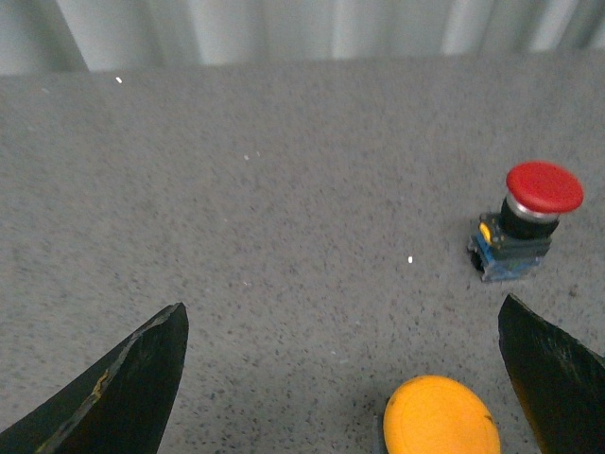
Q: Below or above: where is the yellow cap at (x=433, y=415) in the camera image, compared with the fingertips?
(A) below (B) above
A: A
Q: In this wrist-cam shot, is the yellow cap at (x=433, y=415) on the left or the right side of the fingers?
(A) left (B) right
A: B
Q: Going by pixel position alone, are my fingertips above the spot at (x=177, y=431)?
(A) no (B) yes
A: B
